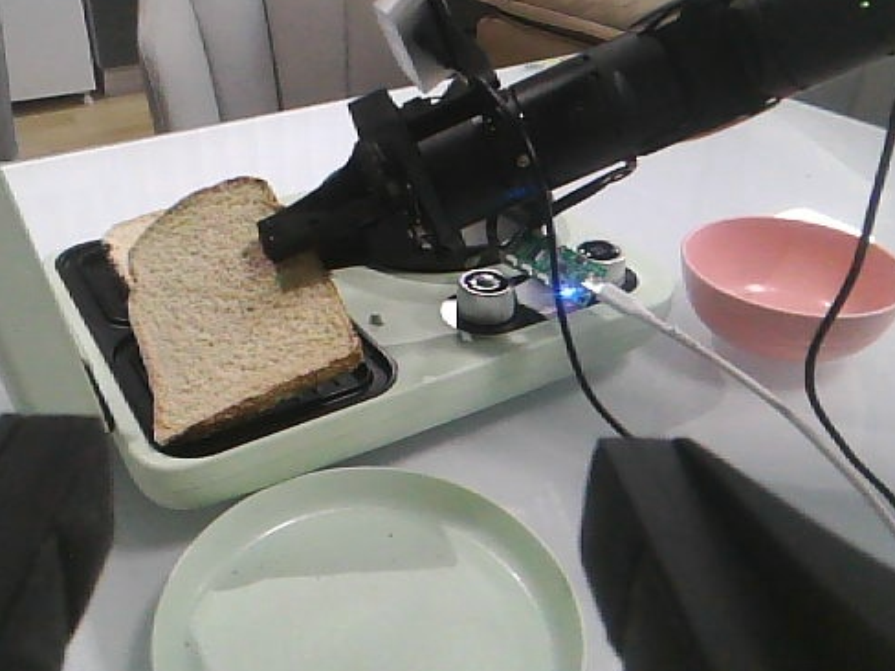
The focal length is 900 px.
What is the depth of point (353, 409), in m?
0.449
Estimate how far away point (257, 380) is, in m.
0.435
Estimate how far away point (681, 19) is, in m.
0.391
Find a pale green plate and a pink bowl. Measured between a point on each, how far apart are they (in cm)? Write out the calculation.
Pale green plate: pixel (362, 611), depth ≈ 40.8 cm
Pink bowl: pixel (762, 275), depth ≈ 62.8 cm
Gap across the image ≈ 31.9 cm
Depth gap = 62.8 - 40.8 = 22.0 cm
Distance = √(gap across the image² + depth gap²) = √(31.9² + 22.0²) = 38.8 cm
